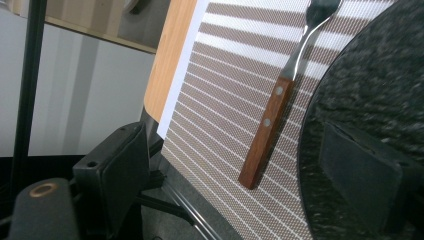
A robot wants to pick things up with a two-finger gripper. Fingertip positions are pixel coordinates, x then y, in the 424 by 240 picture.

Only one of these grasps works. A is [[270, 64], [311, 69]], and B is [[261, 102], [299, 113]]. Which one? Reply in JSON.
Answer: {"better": "B", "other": "slips"}

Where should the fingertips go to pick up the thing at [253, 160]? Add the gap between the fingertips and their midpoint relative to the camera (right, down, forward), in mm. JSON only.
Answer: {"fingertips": [[253, 120], [289, 137]], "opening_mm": 36, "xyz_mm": [49, 7, 182]}

